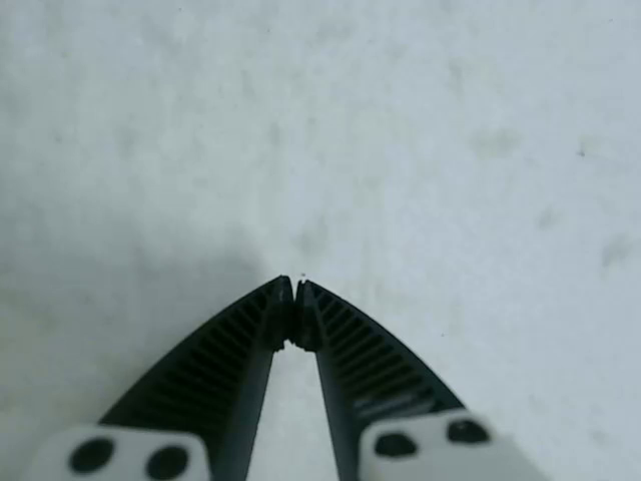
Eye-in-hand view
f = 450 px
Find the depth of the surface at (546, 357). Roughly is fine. Roughly 17 cm
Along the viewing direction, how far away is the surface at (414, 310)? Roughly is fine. Roughly 15 cm
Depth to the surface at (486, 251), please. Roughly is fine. Roughly 16 cm
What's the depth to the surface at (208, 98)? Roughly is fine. Roughly 14 cm
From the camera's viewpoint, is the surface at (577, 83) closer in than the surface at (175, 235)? No
